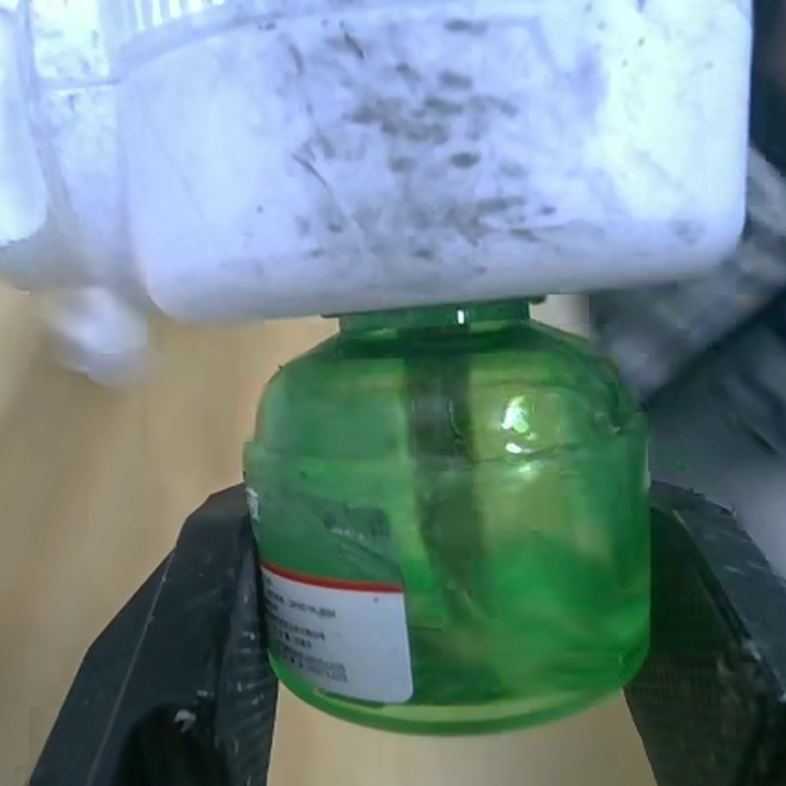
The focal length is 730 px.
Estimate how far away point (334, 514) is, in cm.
6.4
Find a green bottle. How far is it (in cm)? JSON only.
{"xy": [448, 518], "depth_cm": 6.2}
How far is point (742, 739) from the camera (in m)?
0.060
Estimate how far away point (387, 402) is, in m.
0.061
